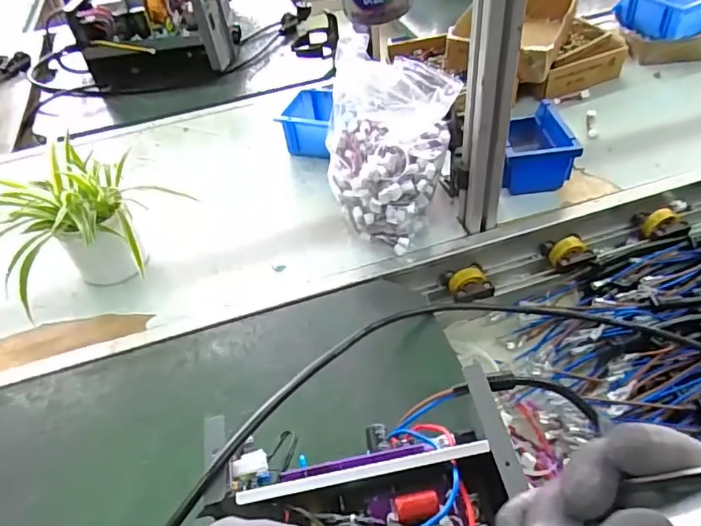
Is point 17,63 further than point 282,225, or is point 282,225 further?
point 17,63

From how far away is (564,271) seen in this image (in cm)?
70.8

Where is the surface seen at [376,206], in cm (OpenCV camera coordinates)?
(3.2, -6.9, 64.9)

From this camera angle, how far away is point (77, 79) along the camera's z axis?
1.137 m

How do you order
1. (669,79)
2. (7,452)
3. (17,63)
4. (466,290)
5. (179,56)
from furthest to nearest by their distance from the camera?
(17,63) > (179,56) > (669,79) > (466,290) > (7,452)

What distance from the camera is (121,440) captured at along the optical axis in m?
0.556

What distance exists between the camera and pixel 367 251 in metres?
0.696

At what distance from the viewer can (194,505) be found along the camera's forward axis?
34.2 centimetres

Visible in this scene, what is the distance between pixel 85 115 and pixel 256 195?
0.483 metres

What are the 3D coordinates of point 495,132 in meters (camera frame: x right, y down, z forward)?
(0.166, -0.149, 0.610)

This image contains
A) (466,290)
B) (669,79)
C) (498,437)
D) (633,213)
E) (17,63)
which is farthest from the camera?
(17,63)

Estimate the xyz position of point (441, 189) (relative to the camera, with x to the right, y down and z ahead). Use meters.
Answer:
(0.130, -0.106, 0.765)

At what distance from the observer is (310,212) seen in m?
0.789

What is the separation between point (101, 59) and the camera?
105.1 cm

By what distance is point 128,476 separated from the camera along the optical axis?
0.527 metres

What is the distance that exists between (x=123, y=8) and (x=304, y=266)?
28.04 inches

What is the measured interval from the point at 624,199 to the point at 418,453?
0.553 m

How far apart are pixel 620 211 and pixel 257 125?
0.624m

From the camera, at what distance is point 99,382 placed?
0.601 m

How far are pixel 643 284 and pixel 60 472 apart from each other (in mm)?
691

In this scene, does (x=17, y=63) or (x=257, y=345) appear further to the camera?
(x=17, y=63)

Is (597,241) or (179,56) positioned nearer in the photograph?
(597,241)

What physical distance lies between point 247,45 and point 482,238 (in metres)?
0.755
